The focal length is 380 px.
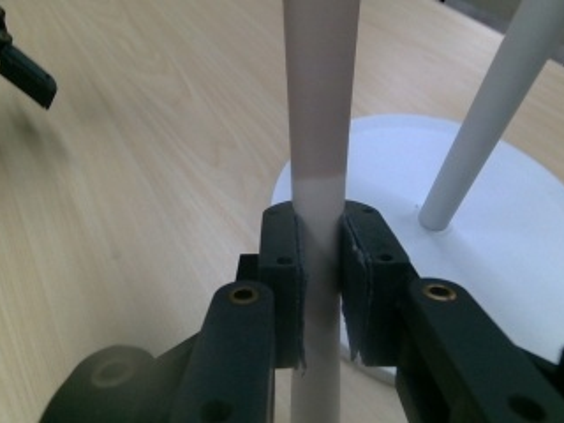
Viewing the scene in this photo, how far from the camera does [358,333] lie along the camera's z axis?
8.2cm

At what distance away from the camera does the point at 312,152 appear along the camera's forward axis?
8.8cm

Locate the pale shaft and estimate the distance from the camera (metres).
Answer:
[316,177], 0.091 metres

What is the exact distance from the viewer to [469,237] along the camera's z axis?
238 mm

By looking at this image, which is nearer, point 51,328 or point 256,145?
point 51,328

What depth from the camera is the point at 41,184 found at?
26.9cm

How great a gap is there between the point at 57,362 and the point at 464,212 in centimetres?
25.2

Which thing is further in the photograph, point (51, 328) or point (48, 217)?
point (48, 217)

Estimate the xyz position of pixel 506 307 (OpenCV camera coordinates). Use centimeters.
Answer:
(12.4, 5.3, 20.9)

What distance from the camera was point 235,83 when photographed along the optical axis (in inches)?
13.82

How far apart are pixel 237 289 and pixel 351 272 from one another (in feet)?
0.093

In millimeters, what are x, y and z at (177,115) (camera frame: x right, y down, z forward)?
(-88, -80, 320)

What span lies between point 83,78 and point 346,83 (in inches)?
13.68

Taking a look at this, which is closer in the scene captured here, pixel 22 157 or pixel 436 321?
pixel 436 321

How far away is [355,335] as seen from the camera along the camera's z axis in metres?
0.086

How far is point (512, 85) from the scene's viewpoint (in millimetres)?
159

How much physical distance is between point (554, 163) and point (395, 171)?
0.136 m

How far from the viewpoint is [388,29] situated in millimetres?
424
